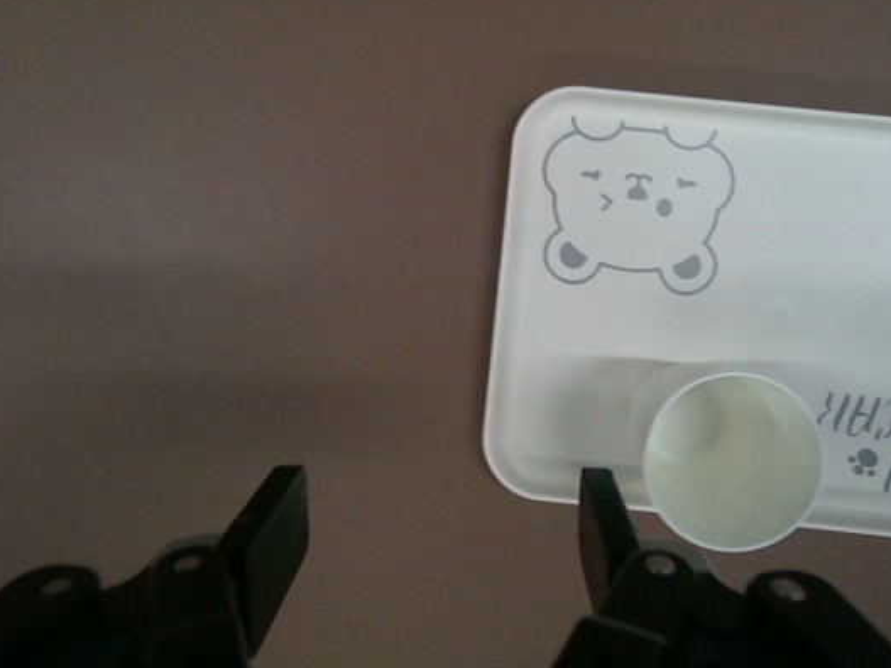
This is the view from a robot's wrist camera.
Left or right: which direction should I push the tray seen at [836, 249] to widen its gap from the photo's centre line?
Right

With x increasing rightward, is the step dx from the white cup to the image centre positive?
No

Nudging the white cup so it sits nearer the image's vertical centre line means moving it which way, left or right?
Left

Sweeping your eyes across from the right edge, would the tray seen at [836, 249] be seen after or before the midpoint?
Before

